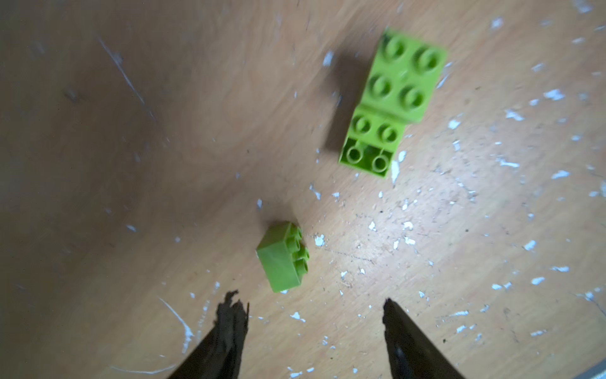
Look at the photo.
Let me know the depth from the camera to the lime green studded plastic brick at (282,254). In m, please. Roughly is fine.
Roughly 0.14 m.
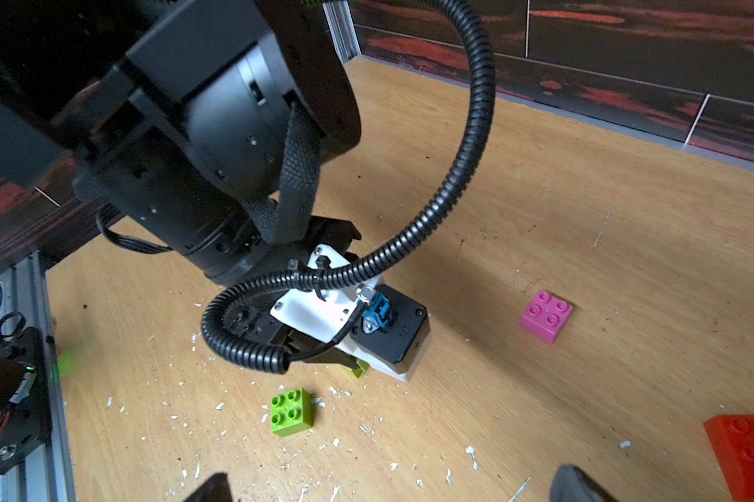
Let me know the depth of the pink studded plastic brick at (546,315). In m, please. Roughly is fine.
Roughly 0.29 m.
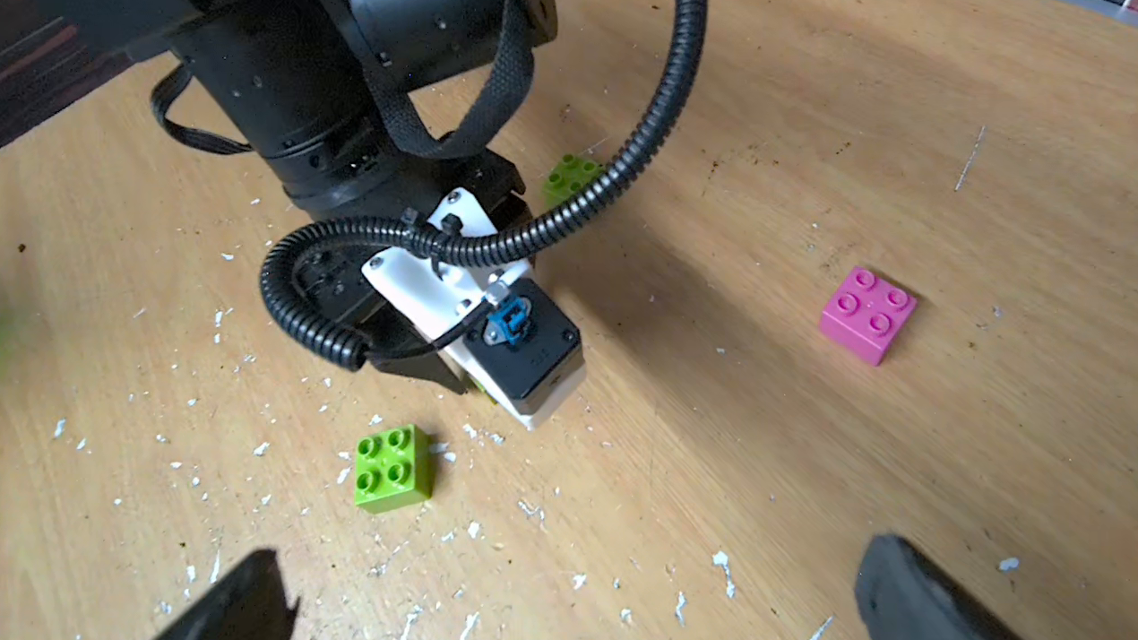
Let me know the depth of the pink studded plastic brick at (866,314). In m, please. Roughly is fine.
Roughly 0.29 m.
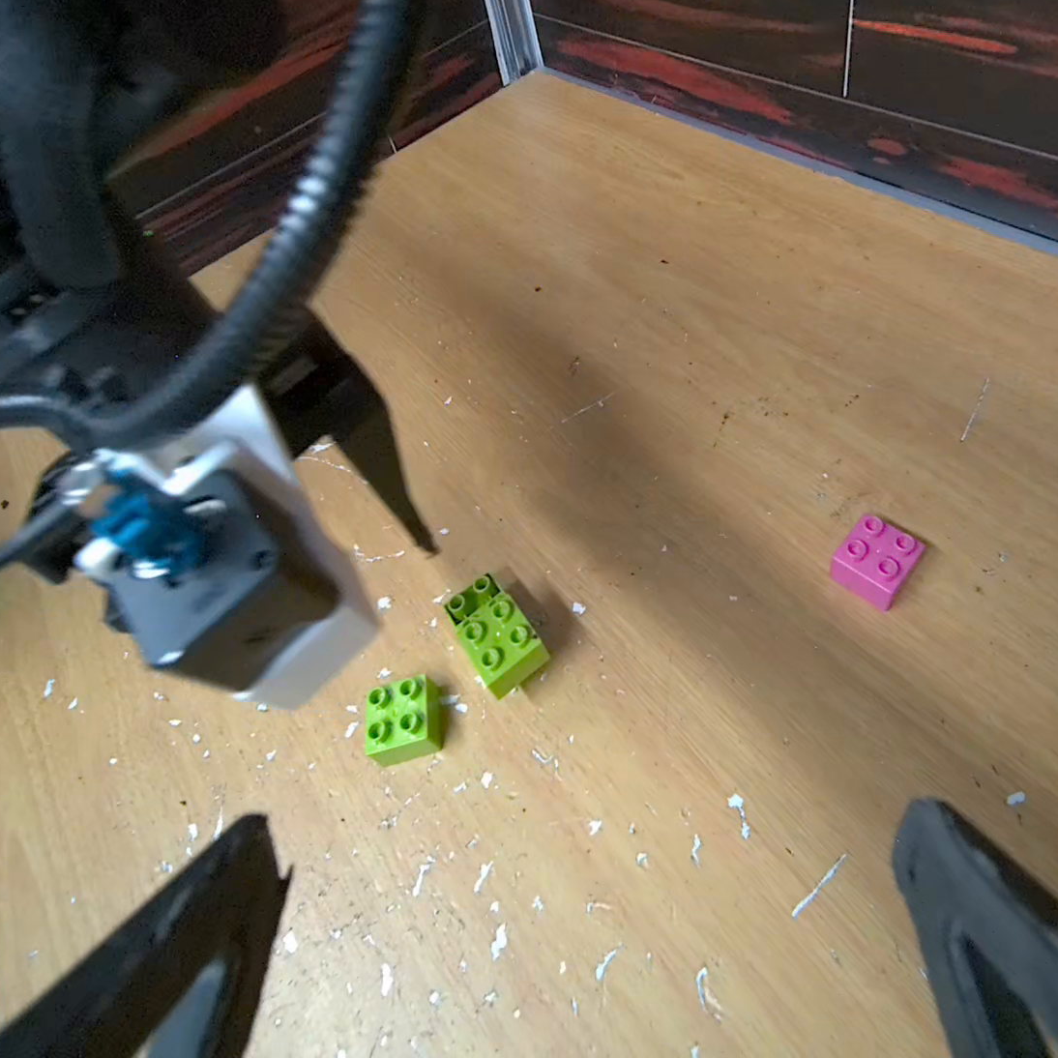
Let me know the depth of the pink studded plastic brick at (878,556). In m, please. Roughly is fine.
Roughly 0.32 m.
